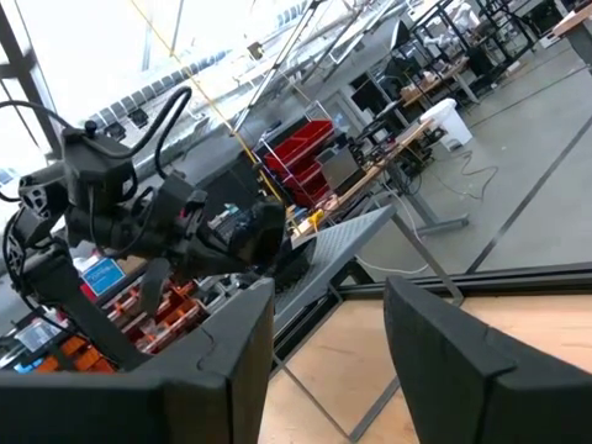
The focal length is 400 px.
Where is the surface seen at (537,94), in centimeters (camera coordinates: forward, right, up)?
(446.6, 267.4, 141.7)

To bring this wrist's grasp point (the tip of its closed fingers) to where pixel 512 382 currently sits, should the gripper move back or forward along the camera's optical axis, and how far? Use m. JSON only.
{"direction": "back", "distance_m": 0.054}

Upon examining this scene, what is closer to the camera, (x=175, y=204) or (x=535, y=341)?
(x=535, y=341)

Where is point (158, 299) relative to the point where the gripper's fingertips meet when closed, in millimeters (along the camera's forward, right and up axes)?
(303, -152, -61)

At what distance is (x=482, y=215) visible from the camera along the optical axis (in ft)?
9.537

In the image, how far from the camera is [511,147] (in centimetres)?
375.7

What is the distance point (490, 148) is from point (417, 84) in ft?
4.295

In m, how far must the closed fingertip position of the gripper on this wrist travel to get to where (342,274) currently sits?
0.715

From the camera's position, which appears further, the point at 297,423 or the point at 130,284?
the point at 130,284

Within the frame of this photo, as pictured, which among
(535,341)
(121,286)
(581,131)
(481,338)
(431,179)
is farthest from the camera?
(431,179)

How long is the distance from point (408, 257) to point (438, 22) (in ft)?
11.005

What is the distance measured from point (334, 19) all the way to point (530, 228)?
3559mm

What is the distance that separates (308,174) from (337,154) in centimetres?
158.2

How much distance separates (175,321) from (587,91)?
398.8 cm

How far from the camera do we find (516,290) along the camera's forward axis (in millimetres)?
444

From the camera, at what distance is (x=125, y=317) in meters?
2.213

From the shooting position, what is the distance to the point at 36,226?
524 mm

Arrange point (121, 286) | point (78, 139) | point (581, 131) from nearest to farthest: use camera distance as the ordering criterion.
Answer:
point (78, 139), point (121, 286), point (581, 131)

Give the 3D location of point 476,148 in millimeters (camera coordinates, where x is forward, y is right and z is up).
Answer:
(4390, 1968, 800)

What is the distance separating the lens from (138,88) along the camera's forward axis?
12.512 feet

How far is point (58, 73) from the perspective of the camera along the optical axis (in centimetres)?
307.9

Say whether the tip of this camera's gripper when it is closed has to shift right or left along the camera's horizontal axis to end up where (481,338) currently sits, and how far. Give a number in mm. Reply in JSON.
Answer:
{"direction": "right", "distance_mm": 24}

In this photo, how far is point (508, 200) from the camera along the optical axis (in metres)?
2.847

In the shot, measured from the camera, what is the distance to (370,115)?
4.841 metres

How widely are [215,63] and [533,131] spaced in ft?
10.839

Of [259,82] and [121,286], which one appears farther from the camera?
[259,82]

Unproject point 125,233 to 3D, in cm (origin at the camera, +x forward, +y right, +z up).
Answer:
(44.0, -19.1, -1.3)
